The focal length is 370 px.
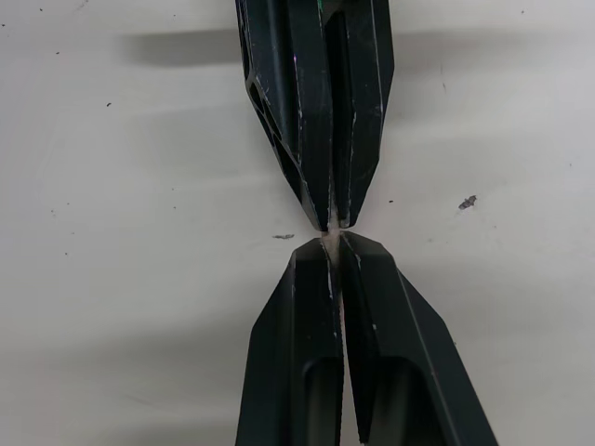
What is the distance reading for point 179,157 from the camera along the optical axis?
4.64 inches

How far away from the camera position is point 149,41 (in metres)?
0.129

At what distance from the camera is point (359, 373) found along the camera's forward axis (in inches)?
2.70

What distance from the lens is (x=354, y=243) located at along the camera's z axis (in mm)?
88

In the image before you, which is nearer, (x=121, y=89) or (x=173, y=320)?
(x=173, y=320)

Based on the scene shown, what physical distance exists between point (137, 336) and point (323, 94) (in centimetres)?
8.2

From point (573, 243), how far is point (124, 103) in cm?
15.7

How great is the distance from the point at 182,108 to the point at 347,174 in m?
0.068

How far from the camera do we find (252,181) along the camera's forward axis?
0.117 metres

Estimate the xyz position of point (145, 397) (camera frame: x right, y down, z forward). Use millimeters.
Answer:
(-41, 48, 97)

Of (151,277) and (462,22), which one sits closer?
(151,277)

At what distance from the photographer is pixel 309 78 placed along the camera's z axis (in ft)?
0.261

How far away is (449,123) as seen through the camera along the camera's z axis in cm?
12.8

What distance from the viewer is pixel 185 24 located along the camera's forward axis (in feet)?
0.432

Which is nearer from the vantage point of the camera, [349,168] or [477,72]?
[349,168]

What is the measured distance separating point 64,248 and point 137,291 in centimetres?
2.6

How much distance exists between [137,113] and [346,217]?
3.17 inches

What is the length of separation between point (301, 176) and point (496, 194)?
2.97 inches

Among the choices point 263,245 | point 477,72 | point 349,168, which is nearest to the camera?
point 349,168

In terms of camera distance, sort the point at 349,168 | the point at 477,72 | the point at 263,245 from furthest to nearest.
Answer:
the point at 477,72 > the point at 263,245 > the point at 349,168

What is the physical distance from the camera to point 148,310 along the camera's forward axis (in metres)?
0.103

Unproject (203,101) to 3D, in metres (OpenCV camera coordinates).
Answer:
(-0.032, -0.040, 0.124)

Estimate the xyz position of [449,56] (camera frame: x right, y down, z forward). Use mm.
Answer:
(57, -62, 136)
